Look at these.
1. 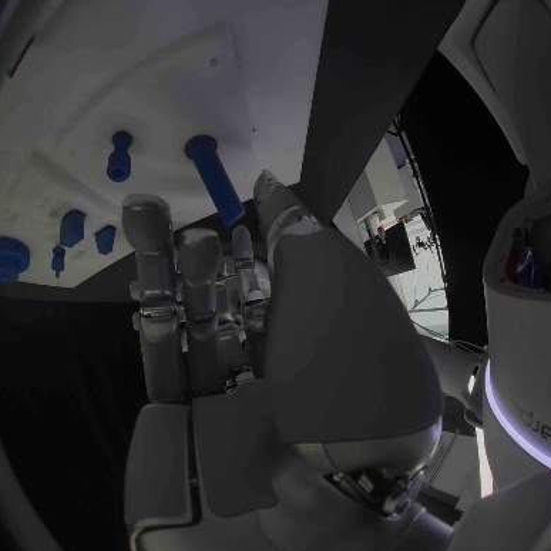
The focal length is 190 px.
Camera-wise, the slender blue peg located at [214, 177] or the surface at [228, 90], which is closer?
The surface at [228, 90]

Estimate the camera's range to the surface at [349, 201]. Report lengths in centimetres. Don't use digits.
One hundred fifty-five centimetres

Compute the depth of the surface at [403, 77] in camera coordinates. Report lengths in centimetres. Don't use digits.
Ten centimetres

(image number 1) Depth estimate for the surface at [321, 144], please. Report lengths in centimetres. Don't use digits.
Seventeen centimetres

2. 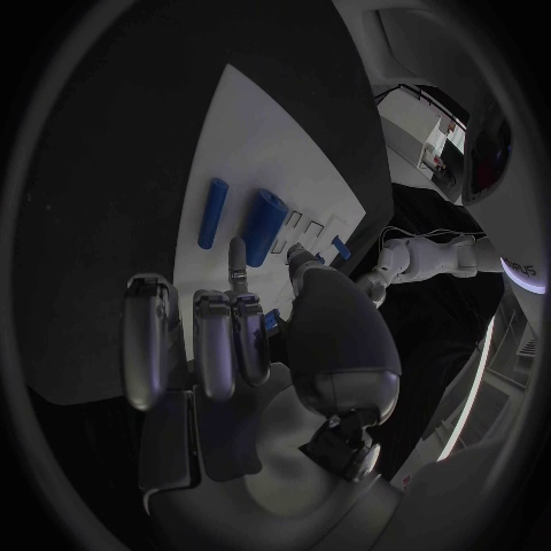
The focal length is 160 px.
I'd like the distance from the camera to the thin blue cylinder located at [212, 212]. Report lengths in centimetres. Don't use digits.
Twelve centimetres

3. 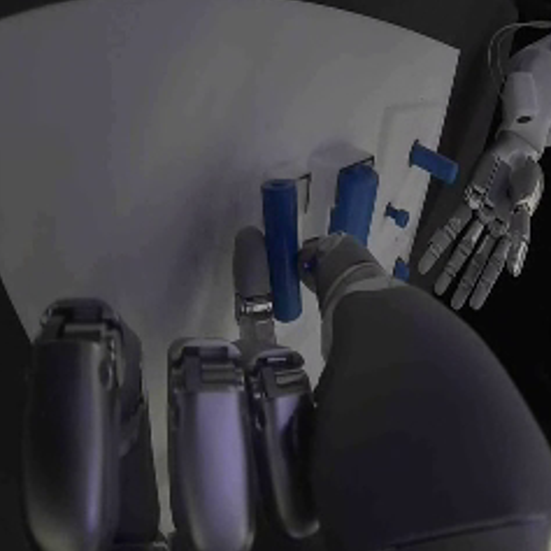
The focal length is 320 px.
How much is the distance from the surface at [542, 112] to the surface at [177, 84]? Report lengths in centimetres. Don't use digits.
Forty-two centimetres

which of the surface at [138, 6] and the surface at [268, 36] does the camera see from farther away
The surface at [268, 36]

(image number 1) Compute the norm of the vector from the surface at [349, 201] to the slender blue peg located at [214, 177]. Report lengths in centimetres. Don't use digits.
One hundred sixty-seven centimetres

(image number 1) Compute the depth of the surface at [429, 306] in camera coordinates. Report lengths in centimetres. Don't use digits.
Two hundred eighty centimetres

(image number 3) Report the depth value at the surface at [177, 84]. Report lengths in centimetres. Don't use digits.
Twelve centimetres

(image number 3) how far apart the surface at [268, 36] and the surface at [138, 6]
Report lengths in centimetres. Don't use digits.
Seven centimetres

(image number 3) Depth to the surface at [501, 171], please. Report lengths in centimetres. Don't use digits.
Thirty-two centimetres

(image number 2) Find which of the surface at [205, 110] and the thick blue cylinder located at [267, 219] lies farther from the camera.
The thick blue cylinder located at [267, 219]

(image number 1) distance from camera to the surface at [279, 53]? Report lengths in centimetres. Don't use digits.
Eight centimetres

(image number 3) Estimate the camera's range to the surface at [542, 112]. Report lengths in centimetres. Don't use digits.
Twenty-eight centimetres

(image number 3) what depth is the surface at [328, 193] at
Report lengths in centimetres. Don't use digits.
Twenty-two centimetres

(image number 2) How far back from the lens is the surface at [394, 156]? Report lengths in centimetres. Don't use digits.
One hundred five centimetres

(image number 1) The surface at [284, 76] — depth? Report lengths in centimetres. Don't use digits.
Nine centimetres

